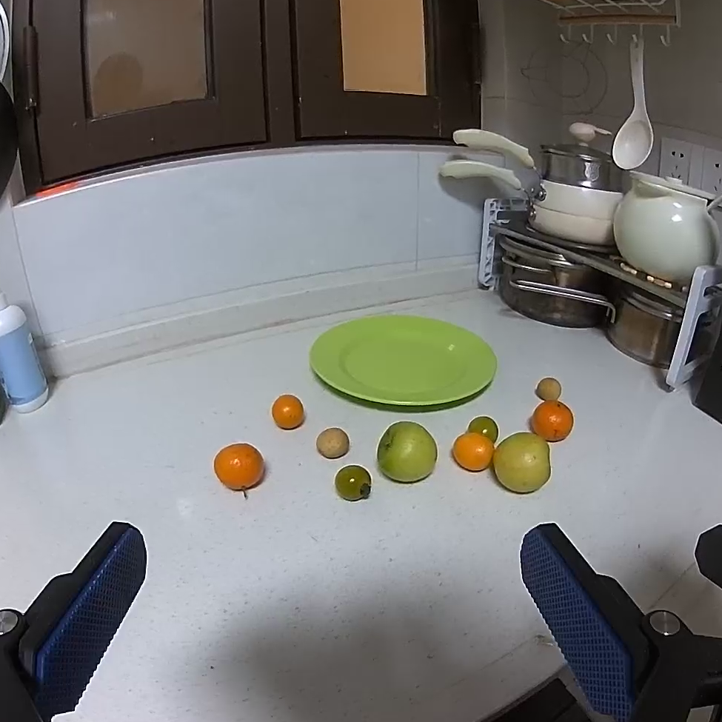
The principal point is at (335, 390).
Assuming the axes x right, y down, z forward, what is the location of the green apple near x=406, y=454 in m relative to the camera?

(0.059, 0.046, 0.361)

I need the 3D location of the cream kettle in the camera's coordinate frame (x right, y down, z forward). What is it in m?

(0.406, -0.204, 0.420)

